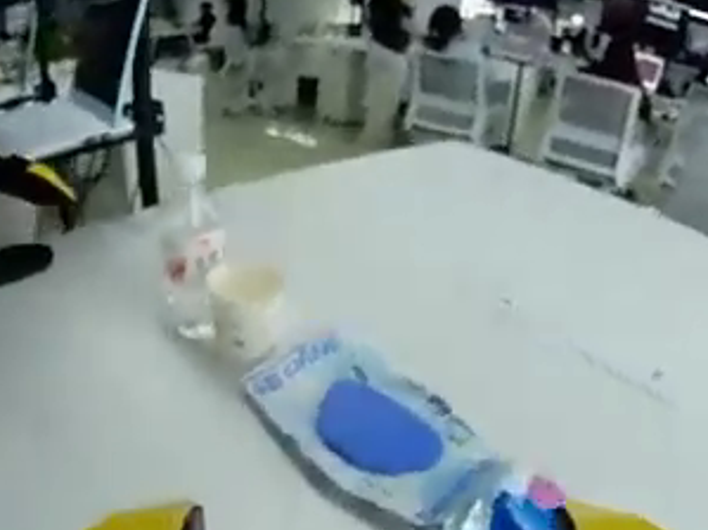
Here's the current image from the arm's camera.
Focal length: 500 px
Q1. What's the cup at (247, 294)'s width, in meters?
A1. 0.062 m

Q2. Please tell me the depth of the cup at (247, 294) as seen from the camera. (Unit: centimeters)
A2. 42.2 cm

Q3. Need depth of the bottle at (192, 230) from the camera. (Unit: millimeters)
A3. 416 mm

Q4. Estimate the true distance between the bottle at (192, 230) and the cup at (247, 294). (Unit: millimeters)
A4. 74 mm

